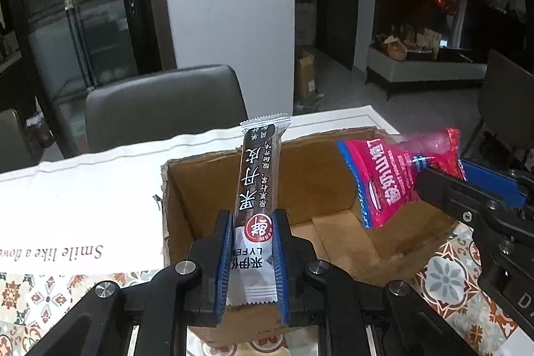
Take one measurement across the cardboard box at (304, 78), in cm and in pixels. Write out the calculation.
Physical size ≈ 29.7 cm
Endpoints: (303, 46), (306, 98)
Size in pixels = √((306 − 303)² + (98 − 46)²) = 52 px
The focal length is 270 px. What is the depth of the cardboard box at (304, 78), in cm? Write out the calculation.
Distance = focal length × physical size ÷ size in pixels = 270 × 29.7 ÷ 52 = 154.2 cm
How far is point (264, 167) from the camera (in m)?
0.134
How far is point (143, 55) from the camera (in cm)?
117.8
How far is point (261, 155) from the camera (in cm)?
13.9
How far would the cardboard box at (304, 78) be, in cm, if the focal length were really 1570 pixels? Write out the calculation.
Distance = focal length × physical size ÷ size in pixels = 1570 × 29.7 ÷ 52 = 896.7 cm
